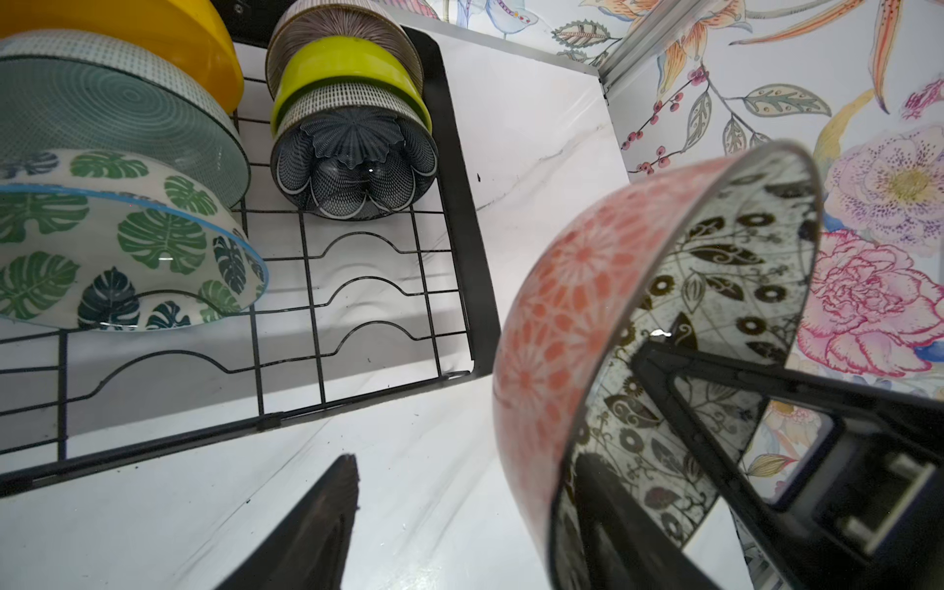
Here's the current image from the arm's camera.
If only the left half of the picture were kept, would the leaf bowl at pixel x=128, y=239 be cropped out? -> no
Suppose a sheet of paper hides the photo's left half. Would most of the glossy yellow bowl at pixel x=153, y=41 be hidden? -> yes
